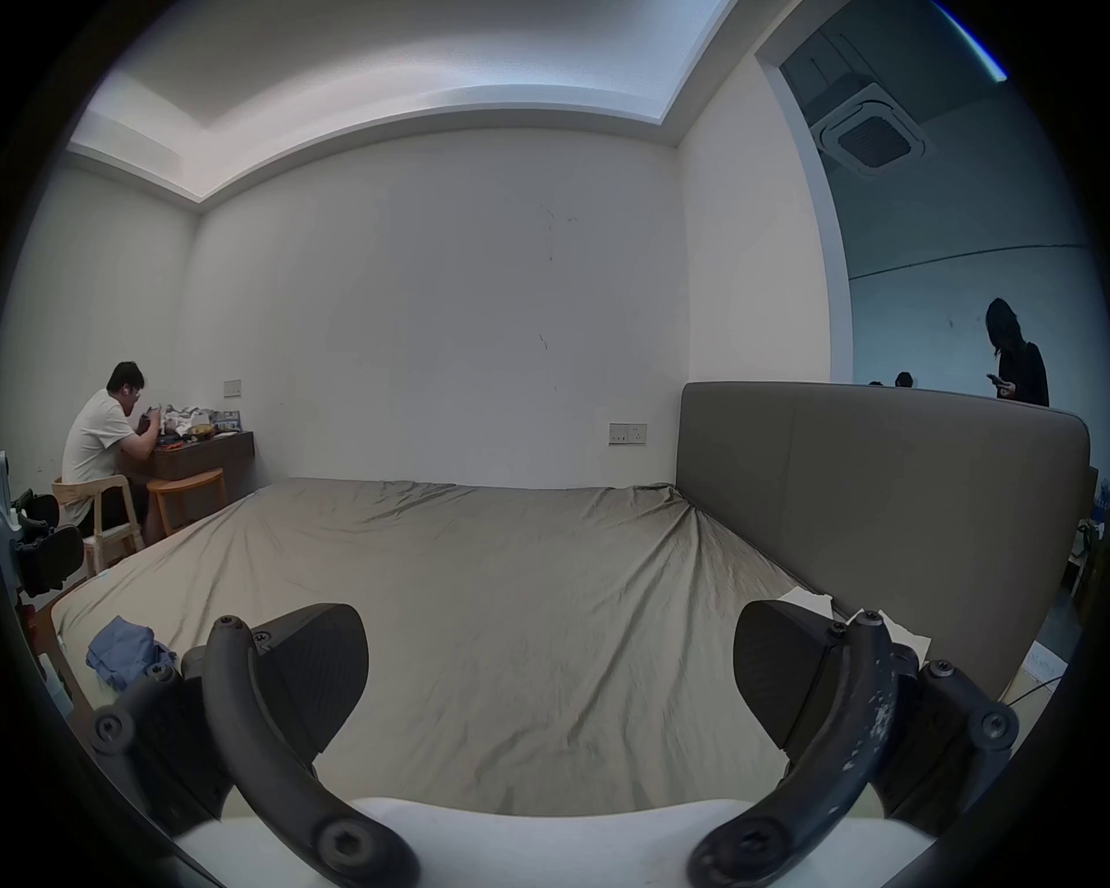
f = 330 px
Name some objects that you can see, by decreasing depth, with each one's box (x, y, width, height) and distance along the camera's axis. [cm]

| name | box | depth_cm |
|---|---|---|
| white wall socket | [608, 423, 21, 22] | 146.4 |
| white paper | [779, 586, 55, 33] | 51.4 |

